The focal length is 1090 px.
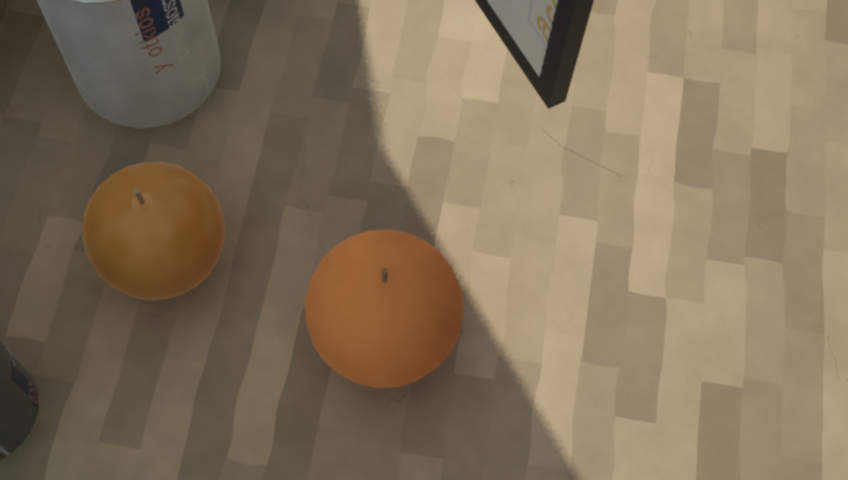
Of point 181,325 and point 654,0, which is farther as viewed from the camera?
point 654,0

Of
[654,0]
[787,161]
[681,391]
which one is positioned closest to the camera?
[681,391]

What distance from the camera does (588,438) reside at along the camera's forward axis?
1.610ft

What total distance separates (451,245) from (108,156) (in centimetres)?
17.7

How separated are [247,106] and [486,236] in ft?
0.463

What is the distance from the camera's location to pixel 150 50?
0.491 m

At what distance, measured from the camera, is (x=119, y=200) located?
1.541 feet

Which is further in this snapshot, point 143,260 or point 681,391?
point 681,391

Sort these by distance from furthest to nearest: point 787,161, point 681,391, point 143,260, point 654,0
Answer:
point 654,0 > point 787,161 > point 681,391 > point 143,260

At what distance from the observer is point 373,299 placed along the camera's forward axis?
0.447 meters

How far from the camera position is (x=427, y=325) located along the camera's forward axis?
451 mm

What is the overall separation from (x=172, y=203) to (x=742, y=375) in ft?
0.890

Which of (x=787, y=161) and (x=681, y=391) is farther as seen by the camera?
(x=787, y=161)

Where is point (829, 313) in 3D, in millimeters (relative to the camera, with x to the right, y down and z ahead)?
(194, 35, 520)

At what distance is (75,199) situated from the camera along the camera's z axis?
532 millimetres

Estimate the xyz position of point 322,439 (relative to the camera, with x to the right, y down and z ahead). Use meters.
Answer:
(-0.045, 0.089, 0.486)

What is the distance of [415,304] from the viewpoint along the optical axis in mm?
449

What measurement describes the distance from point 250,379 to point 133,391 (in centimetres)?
5.3

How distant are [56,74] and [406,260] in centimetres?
23.1

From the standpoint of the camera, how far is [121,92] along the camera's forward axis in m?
0.516

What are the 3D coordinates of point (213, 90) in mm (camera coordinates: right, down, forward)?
(-109, -77, 561)

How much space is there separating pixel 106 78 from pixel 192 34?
4.5cm

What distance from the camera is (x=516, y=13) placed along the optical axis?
1.367ft
